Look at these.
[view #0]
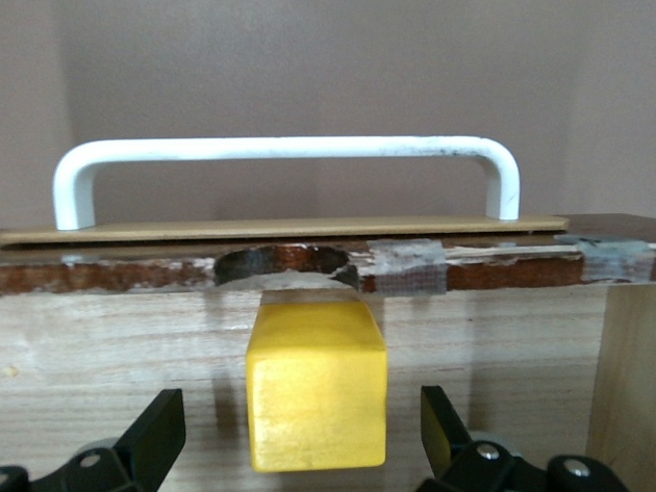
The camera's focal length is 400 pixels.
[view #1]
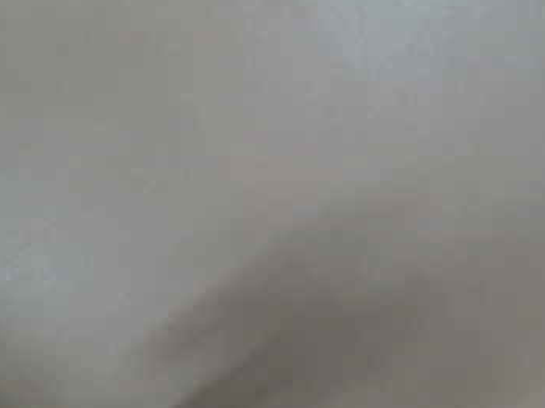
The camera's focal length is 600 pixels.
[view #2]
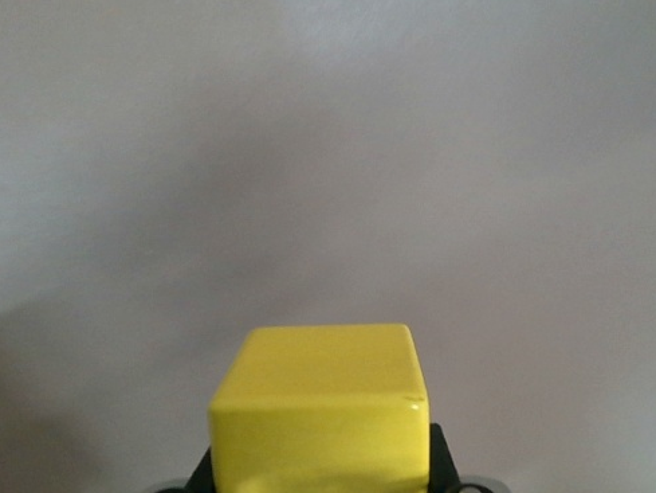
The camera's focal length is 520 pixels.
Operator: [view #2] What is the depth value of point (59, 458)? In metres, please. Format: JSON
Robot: {"value_m": 0.443}
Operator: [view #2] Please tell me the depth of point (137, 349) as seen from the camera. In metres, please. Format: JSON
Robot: {"value_m": 0.405}
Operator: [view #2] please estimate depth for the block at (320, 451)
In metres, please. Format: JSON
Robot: {"value_m": 0.115}
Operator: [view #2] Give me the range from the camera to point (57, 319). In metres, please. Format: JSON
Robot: {"value_m": 0.396}
